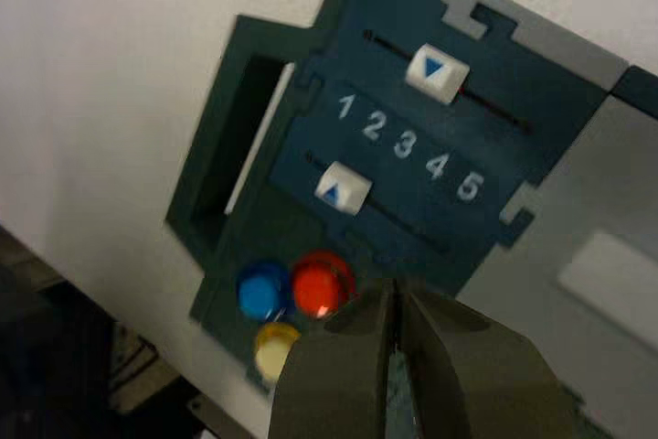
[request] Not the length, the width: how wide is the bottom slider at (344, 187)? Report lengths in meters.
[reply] 0.020 meters
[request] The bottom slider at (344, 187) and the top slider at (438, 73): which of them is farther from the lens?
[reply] The bottom slider
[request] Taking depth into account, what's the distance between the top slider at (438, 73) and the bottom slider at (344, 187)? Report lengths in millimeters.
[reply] 54 millimeters
